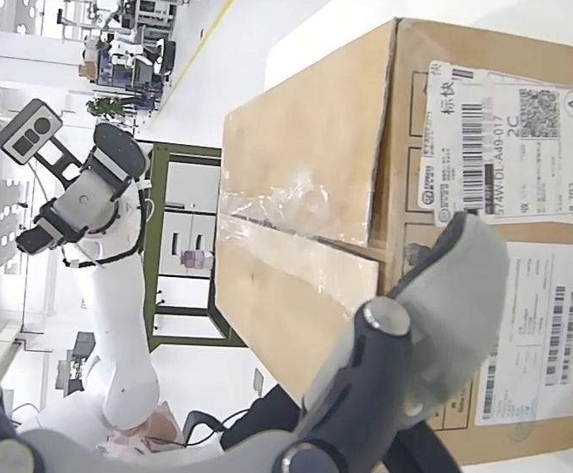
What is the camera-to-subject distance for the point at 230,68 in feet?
10.304

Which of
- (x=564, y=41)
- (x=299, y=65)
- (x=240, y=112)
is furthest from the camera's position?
(x=299, y=65)

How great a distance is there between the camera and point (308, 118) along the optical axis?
288mm

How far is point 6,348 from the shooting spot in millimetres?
5413

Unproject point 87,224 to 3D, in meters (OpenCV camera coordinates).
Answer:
(-0.183, -0.008, 0.345)

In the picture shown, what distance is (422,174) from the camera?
223 millimetres

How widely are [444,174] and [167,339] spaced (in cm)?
122.9

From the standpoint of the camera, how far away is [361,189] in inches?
9.07

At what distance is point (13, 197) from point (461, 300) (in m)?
7.154

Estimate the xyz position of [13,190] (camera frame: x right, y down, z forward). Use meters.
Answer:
(-4.389, -0.690, 5.686)

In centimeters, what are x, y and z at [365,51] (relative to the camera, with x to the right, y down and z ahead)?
(4.2, -10.0, 22.7)

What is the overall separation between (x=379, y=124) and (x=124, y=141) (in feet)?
0.745

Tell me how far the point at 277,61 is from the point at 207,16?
3.777 metres

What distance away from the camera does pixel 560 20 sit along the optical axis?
305mm

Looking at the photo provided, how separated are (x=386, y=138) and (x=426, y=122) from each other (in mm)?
22

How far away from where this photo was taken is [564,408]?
27.9 centimetres

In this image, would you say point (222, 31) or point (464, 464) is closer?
point (464, 464)

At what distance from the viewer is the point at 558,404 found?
0.277 metres

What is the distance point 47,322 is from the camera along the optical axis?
557.7 centimetres

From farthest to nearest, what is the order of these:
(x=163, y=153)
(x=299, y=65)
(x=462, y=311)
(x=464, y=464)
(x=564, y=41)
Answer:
(x=163, y=153), (x=299, y=65), (x=564, y=41), (x=464, y=464), (x=462, y=311)

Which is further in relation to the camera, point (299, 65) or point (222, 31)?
point (222, 31)

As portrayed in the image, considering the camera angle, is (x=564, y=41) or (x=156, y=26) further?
(x=156, y=26)

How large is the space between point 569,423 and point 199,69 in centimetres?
431.8
